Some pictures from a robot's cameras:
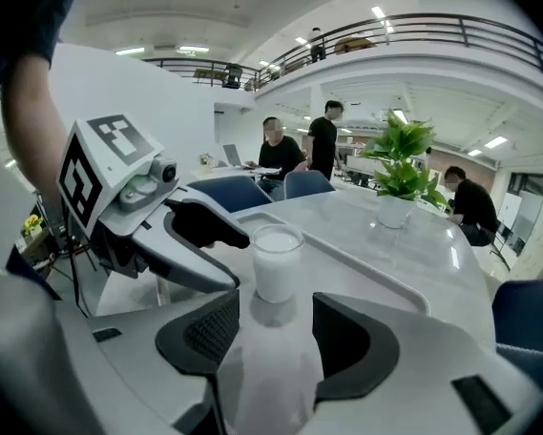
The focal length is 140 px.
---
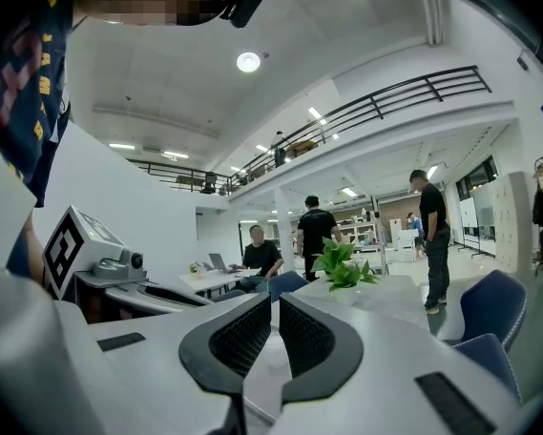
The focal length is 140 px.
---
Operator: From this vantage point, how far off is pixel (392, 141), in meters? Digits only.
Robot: 1.81
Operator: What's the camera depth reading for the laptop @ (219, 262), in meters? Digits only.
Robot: 1.56
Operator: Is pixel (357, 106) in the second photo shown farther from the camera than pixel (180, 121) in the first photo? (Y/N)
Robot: Y
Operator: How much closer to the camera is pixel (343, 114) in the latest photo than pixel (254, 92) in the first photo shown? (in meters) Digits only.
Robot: 1.27
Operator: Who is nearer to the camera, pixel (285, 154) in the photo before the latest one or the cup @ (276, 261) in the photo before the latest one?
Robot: cup @ (276, 261) in the photo before the latest one
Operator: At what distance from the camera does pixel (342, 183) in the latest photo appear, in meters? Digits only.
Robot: 4.45
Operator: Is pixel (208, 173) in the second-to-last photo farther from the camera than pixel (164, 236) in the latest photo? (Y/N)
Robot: N
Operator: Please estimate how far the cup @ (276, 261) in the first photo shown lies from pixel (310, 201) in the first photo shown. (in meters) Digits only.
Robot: 0.45
